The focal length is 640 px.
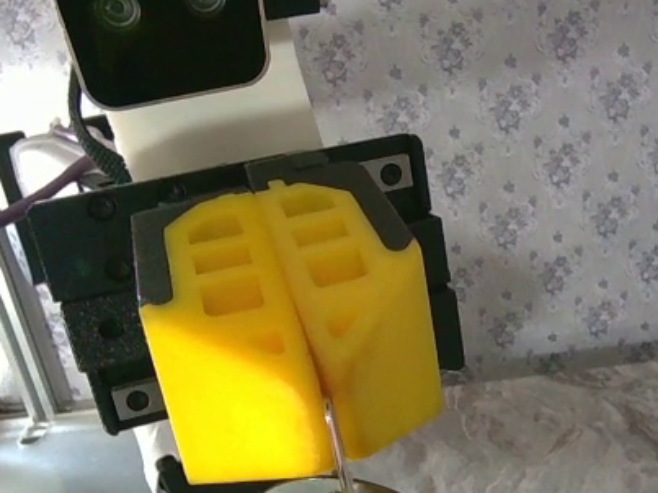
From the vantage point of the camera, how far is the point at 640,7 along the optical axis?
631 millimetres

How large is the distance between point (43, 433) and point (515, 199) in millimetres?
585

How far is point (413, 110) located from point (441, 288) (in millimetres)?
510

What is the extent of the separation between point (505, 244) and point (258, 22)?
2.002 feet

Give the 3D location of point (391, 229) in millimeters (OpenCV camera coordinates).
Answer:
(12, -3, 120)

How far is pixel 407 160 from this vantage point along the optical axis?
0.176 meters

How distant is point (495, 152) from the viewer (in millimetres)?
678

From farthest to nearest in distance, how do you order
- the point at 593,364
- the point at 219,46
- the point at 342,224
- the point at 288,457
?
the point at 593,364 → the point at 219,46 → the point at 342,224 → the point at 288,457

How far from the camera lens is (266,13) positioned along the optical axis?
15.2cm

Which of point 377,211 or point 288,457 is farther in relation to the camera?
point 377,211

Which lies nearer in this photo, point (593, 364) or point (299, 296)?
point (299, 296)

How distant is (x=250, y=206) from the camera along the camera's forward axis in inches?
5.20

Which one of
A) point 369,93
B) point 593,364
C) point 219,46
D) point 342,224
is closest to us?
point 342,224

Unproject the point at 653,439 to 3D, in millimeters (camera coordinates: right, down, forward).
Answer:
(312, 185, 587)

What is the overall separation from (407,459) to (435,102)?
35.8 cm

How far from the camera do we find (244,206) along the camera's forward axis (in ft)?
0.434

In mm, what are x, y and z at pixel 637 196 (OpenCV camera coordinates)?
(343, -55, 702)

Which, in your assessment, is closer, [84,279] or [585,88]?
[84,279]

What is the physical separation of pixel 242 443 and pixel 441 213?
2.034 feet

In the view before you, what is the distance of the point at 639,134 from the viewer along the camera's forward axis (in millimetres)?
677

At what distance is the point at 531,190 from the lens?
0.693 metres

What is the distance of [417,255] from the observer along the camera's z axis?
0.368 feet

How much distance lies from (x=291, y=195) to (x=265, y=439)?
0.056 metres
